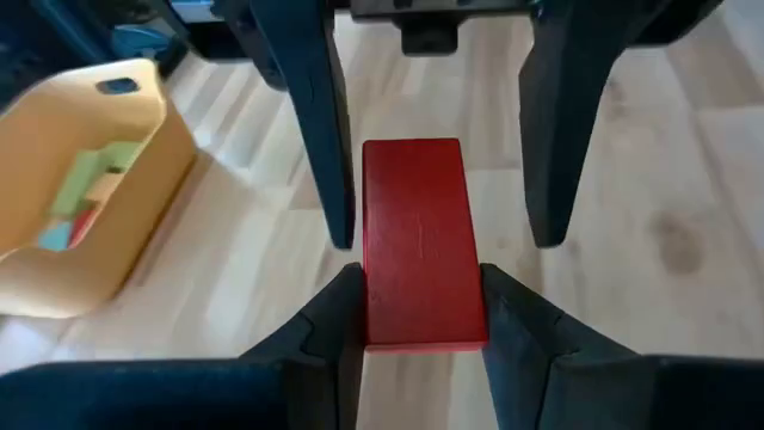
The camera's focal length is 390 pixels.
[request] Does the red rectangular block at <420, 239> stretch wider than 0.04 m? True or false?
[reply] False
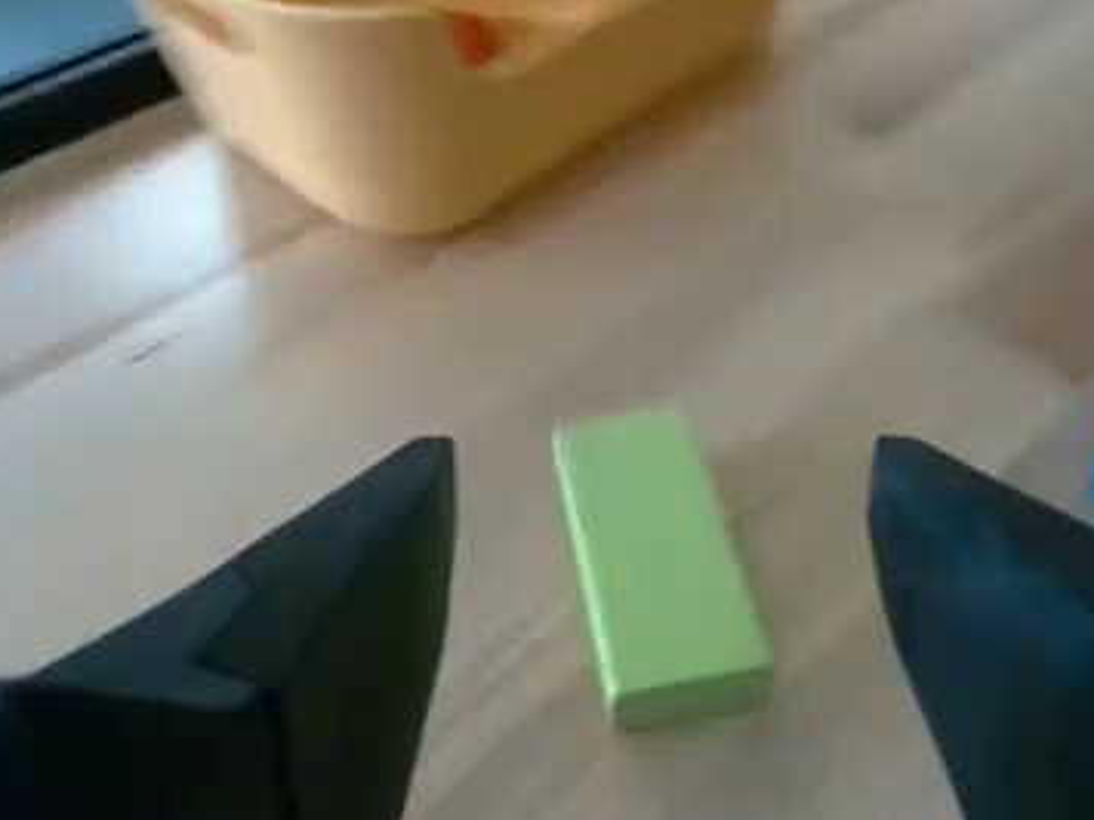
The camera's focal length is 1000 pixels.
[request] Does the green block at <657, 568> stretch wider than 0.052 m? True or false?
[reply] False
